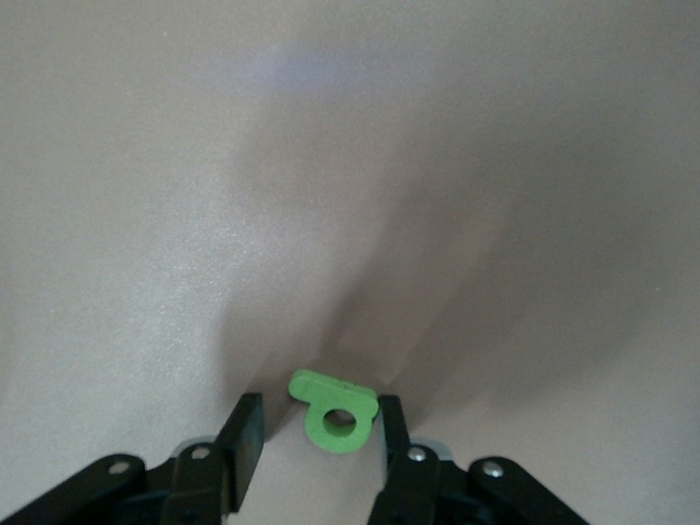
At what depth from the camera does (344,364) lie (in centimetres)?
15.4

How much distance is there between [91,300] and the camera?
15.1 cm

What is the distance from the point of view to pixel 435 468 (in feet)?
0.360

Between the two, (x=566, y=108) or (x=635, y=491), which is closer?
(x=566, y=108)

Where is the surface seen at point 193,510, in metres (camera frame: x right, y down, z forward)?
(-0.033, 0.052, 0.088)

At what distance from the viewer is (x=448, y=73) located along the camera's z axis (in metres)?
0.139

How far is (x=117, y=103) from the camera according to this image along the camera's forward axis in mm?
141

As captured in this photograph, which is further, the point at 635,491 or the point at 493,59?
the point at 635,491

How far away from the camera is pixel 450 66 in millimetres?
139

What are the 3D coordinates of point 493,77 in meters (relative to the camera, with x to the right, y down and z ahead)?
(0.048, -0.061, 0.139)

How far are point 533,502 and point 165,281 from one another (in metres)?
0.129

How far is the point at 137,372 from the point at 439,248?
0.386 ft

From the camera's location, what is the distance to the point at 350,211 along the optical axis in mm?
146

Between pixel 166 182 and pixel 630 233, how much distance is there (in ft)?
0.530

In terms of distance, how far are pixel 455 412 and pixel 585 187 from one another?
0.303 feet

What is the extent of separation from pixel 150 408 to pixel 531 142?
166mm

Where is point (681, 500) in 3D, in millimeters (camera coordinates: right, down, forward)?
(128, 92, 163)

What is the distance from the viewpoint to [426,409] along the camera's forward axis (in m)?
0.157

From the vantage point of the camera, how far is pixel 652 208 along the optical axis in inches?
5.74

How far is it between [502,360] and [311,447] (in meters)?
0.078
